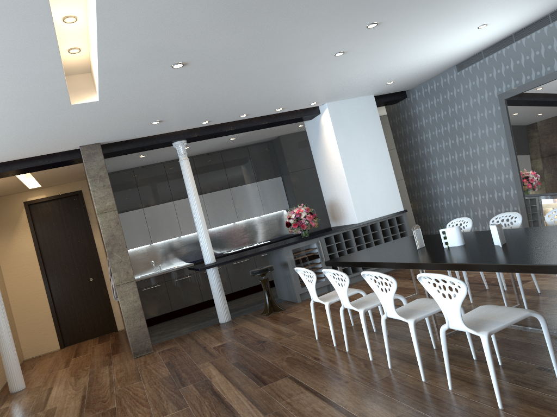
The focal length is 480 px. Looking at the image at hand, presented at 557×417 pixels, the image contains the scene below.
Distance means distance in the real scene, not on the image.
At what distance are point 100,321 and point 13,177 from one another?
3248 mm

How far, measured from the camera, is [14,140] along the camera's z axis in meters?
5.55

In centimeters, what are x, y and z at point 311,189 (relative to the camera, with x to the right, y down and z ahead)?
(71, -40, 1020)

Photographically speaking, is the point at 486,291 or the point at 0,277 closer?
the point at 486,291

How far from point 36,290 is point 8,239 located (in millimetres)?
1054

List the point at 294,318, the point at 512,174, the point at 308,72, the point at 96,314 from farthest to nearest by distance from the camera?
the point at 96,314 > the point at 512,174 > the point at 294,318 > the point at 308,72

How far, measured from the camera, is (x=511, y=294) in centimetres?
502

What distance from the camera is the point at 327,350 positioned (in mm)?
4740

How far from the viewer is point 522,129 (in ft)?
22.0

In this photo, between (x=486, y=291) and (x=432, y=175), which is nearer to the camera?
(x=486, y=291)

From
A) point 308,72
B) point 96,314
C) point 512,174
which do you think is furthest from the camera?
point 96,314

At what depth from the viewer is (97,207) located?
659 cm

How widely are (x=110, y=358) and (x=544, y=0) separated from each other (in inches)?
285

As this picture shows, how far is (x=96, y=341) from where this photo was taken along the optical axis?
8.78 metres

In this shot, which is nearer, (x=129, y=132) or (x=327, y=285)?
(x=129, y=132)

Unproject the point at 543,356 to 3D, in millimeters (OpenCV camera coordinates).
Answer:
(1844, 1031, 3355)

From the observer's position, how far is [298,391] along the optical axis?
3879 millimetres

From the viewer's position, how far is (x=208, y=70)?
4.86m

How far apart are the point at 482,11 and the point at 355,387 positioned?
13.7ft

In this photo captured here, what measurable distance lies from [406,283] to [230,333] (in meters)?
2.58

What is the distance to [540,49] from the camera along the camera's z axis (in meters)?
6.23

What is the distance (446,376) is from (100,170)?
515cm

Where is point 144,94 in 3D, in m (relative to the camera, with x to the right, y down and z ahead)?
(-1.41, -1.20, 5.10)
